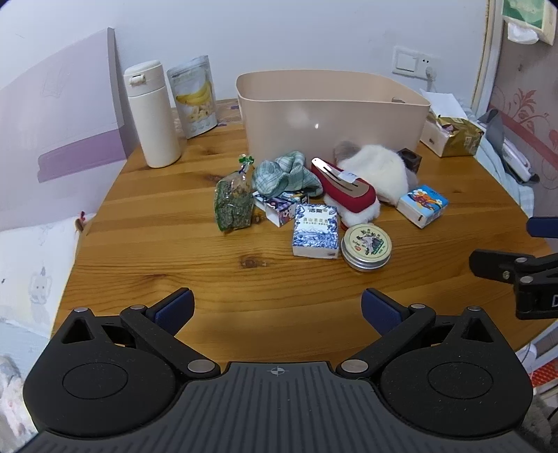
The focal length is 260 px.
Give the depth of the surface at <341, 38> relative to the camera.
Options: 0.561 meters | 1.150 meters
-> 0.561 meters
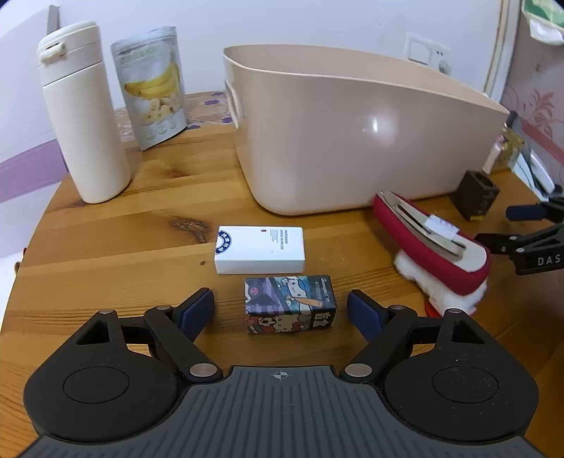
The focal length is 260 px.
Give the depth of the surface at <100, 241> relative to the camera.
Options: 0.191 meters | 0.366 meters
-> 0.191 meters
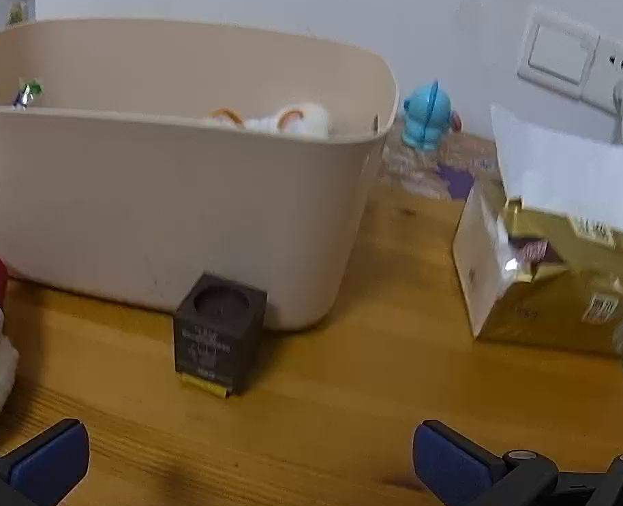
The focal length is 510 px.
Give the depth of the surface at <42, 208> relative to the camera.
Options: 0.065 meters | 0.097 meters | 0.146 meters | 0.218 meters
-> 0.218 meters
